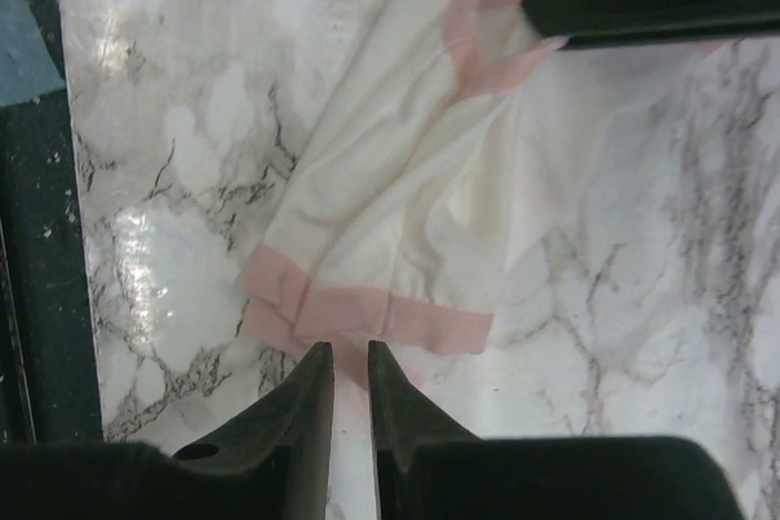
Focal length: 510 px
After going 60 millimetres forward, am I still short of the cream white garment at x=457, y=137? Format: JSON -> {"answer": false}
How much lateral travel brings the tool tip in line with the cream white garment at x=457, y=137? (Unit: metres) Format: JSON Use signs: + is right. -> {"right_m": 0.031}
